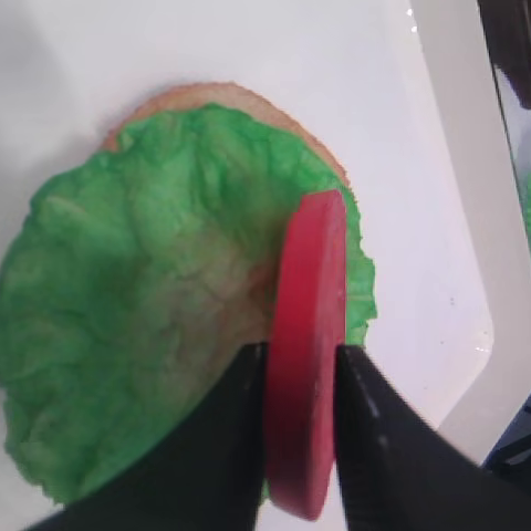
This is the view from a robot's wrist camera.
Input: Is the lettuce leaf @ column 154, row 331 sitting left or right of the fingertips?
Output: Going by the photo, left.
Input: How far off is the tomato slice @ column 306, row 354 from the fingertips in each gripper direction?
Output: Looks like 0.0 cm to the right, 1.6 cm up and 2.0 cm back.
Input: Along the line the hand is pointing, how far ahead of the fingertips does the lettuce leaf @ column 154, row 331 lie?
Output: Looks like 1.9 cm.
